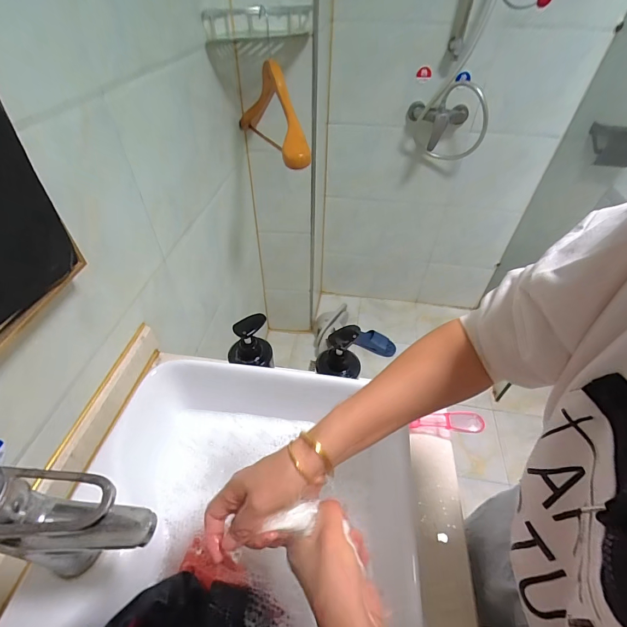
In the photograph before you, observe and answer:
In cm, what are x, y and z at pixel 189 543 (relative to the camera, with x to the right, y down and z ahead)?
(-15.1, 28.1, 41.6)

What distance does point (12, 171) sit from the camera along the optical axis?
33.8 cm

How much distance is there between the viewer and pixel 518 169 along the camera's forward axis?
4.480 feet

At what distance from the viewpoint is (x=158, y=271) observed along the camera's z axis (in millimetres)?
716

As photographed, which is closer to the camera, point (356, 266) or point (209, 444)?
point (209, 444)

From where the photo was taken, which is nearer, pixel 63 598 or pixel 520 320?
pixel 520 320

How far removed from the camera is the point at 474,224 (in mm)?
1590

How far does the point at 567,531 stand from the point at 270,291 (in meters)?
1.408

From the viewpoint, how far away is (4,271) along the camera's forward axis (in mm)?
362

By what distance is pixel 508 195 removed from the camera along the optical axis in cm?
146.0

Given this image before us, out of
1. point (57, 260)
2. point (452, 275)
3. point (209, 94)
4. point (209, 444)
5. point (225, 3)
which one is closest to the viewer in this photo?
point (57, 260)

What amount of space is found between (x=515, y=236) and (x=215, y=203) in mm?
1351

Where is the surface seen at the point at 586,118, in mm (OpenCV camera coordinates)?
(991, -709, 1239)

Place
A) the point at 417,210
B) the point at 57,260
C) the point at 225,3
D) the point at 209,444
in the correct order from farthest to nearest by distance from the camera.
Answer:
1. the point at 417,210
2. the point at 225,3
3. the point at 209,444
4. the point at 57,260

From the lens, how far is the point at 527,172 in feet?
4.502

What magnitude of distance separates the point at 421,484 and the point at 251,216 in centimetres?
106.4

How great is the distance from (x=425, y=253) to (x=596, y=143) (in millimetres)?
746

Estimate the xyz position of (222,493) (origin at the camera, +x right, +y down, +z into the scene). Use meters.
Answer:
(-0.082, 0.162, 0.307)

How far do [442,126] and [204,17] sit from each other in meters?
0.932

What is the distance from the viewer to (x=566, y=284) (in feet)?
0.758

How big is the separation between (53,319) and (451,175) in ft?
4.746

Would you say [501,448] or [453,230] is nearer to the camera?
[501,448]

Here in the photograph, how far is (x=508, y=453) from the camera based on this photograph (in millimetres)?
1306
